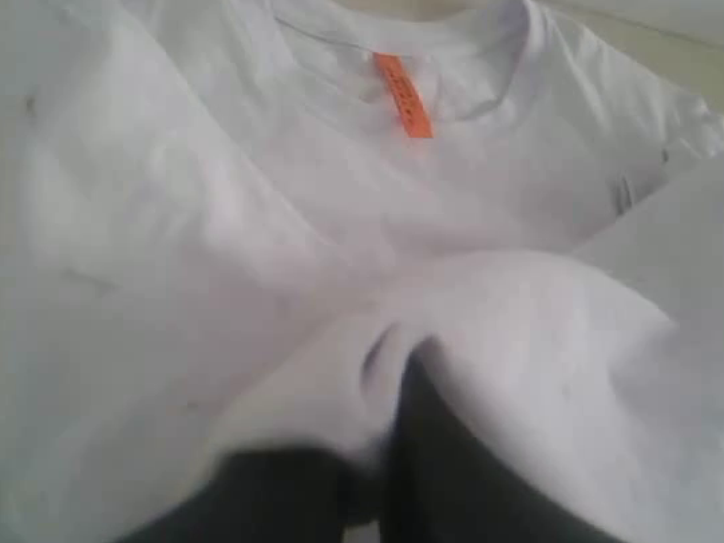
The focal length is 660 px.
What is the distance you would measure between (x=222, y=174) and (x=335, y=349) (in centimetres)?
15.7

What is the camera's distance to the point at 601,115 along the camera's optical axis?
1.347 ft

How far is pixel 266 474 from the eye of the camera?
74 mm

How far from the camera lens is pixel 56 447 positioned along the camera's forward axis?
0.659 feet

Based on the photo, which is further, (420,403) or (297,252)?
(297,252)

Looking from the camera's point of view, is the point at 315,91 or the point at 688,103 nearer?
the point at 315,91

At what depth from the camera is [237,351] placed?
0.233 meters

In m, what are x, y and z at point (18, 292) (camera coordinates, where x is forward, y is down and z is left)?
(0.215, 0.007, 0.109)

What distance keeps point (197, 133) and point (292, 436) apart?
0.193 meters

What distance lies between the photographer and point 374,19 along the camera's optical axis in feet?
1.150

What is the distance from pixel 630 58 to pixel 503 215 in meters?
0.200

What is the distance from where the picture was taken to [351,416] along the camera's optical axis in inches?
3.54

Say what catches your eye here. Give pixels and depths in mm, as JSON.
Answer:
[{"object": "fabric", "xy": [285, 167], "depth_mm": 284}]

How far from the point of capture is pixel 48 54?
0.238 metres

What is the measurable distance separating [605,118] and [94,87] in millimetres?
306

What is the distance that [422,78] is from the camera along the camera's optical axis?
34.9 cm

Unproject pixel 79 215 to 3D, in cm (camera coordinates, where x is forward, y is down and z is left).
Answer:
(22.5, -1.9, 9.5)

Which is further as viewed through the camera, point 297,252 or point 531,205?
point 531,205
